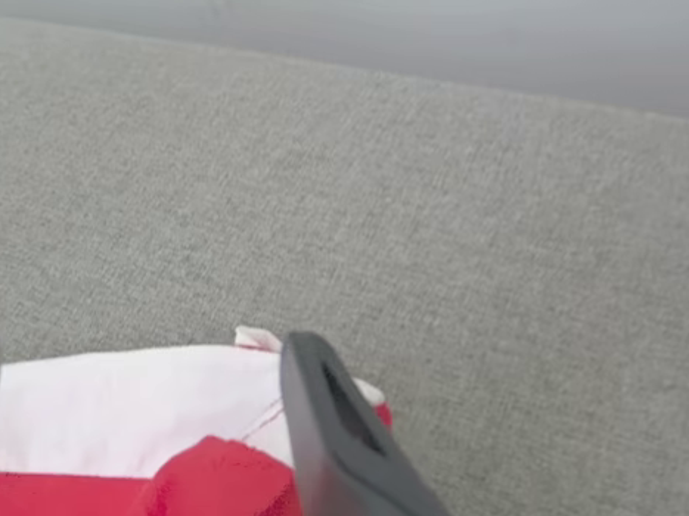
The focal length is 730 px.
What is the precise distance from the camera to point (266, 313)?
8.96 inches

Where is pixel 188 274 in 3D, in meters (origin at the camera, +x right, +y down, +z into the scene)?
(-0.052, 0.005, 0.242)

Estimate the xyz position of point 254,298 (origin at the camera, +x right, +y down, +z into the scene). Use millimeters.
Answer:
(-29, 12, 231)

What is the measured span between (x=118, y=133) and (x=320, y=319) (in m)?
0.126

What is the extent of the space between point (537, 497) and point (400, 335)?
0.180ft

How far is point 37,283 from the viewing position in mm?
246

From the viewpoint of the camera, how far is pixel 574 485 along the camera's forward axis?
0.186 metres

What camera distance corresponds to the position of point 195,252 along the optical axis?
0.247 m

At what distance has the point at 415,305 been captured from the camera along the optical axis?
0.220 m

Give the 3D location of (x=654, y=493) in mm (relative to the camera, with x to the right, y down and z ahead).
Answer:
(68, 53, 182)

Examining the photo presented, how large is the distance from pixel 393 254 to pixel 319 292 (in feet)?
0.081

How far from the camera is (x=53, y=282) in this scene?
0.807 ft

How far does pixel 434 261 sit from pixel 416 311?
1.8 centimetres

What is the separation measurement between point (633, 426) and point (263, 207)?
12.6 centimetres

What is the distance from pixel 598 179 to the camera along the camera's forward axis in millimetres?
234

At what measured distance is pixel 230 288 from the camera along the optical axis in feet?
0.772

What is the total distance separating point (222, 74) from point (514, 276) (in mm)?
147

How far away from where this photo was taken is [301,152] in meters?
0.264
